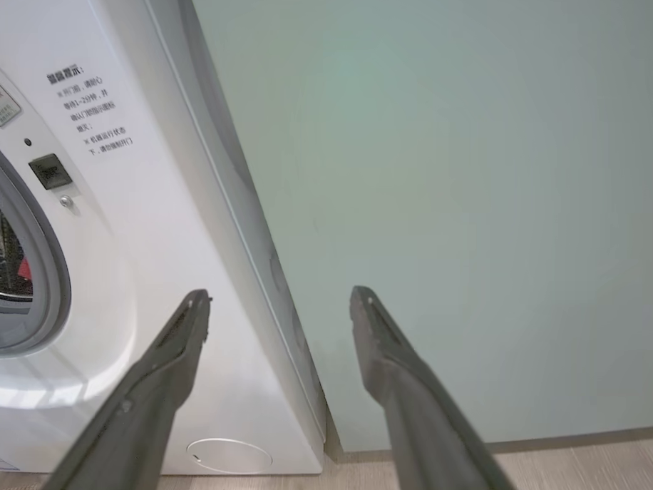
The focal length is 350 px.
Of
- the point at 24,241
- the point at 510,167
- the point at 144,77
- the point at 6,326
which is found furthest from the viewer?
the point at 6,326

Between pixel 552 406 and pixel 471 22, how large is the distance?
14.71 inches

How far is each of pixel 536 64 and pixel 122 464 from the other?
0.233 meters

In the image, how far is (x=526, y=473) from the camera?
47.2 centimetres

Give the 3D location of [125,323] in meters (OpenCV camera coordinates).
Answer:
(-0.188, 0.075, 0.305)

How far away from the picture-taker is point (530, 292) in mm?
283

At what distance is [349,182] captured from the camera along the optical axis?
0.221m

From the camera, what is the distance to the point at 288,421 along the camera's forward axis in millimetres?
381

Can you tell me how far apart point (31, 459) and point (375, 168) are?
68.5cm

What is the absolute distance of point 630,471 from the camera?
0.457 meters

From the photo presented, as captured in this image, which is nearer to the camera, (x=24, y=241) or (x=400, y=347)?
(x=400, y=347)

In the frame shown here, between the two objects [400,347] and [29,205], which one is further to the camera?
[29,205]

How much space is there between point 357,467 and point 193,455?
229 millimetres

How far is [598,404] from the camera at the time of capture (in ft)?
1.248

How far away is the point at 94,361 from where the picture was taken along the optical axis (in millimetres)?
347

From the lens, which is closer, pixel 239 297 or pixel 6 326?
pixel 239 297

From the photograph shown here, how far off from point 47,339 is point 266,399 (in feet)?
0.802

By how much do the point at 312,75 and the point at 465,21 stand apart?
3.03 inches

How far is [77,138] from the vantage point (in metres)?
0.185

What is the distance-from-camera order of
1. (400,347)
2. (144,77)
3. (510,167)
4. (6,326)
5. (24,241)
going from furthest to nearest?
(6,326), (24,241), (510,167), (144,77), (400,347)

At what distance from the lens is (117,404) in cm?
6.2

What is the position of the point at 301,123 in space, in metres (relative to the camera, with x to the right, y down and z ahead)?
(-0.014, -0.069, 0.198)

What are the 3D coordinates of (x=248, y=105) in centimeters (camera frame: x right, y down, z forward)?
(-4.3, -7.8, 19.0)
